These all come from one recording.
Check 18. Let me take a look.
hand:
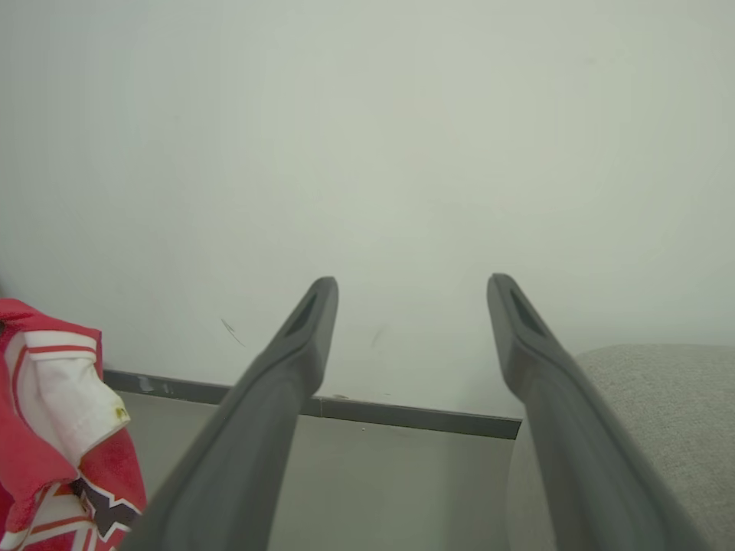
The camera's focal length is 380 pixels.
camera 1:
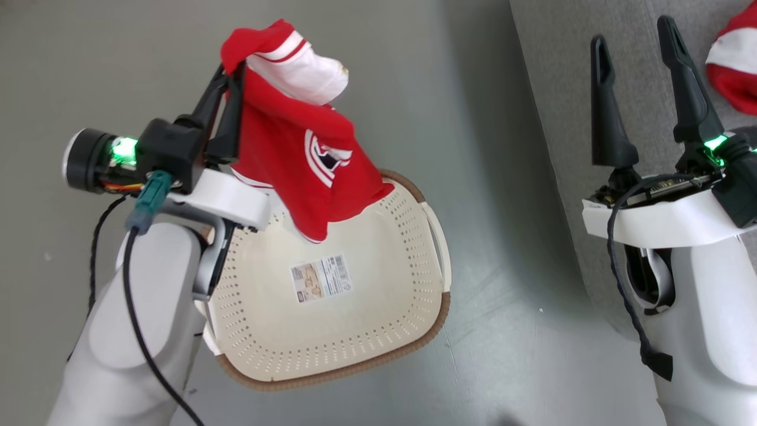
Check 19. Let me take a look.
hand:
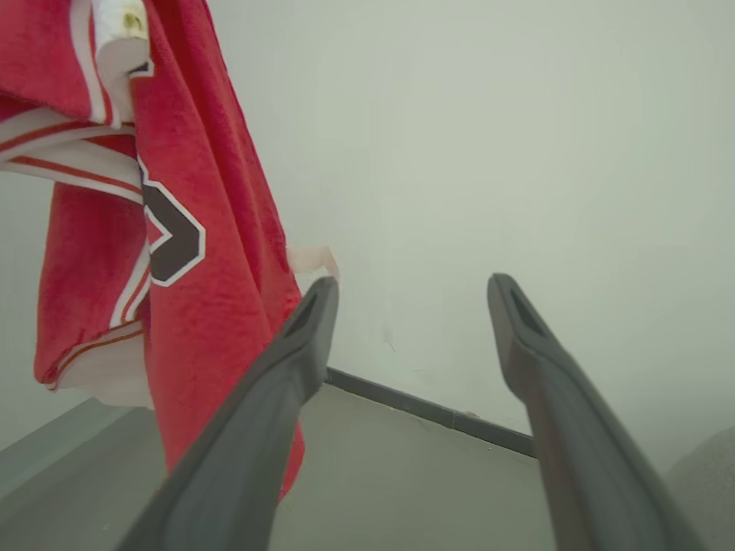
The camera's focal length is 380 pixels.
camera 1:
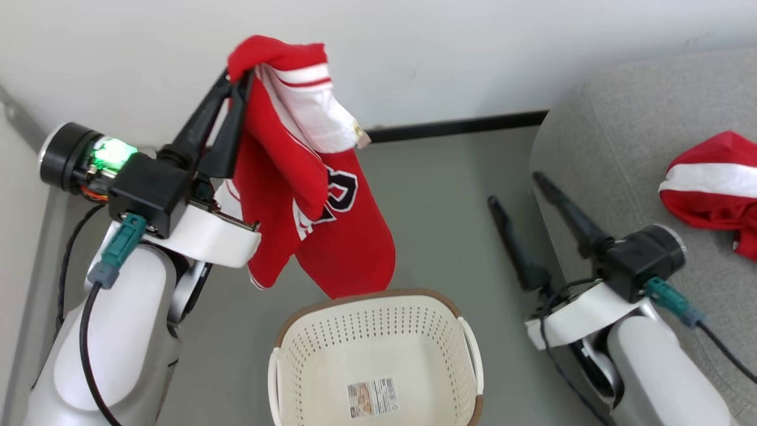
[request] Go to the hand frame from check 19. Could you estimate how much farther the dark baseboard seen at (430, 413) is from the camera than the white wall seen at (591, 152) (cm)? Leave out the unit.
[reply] 29.7
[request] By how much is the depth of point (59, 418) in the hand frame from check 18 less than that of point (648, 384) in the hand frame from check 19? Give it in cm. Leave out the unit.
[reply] 36.3
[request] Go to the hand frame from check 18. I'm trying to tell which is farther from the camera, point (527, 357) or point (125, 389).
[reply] point (125, 389)
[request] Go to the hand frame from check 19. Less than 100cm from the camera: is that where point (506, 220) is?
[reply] Yes.
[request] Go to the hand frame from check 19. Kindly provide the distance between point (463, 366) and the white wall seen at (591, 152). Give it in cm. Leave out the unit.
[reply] 43.5
